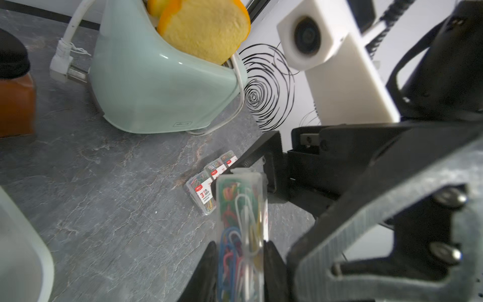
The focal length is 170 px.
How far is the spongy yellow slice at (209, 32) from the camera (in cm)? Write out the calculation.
Physical size ≈ 11.4 cm
Edge pixels: (158, 32), (249, 32)
Size in the image = 249 - 158 = 91 px
Distance from the camera = focal length * physical size / size in the image = 170 * 11.4 / 91 = 21.3 cm
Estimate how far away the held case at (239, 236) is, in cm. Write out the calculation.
Physical size ≈ 2.1 cm
Edge pixels: (221, 236), (264, 236)
Size in the image = 264 - 221 = 43 px
Distance from the camera = focal length * physical size / size in the image = 170 * 2.1 / 43 = 8.3 cm
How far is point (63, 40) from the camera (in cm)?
20.9
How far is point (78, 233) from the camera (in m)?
0.197
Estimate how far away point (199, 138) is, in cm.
40.5
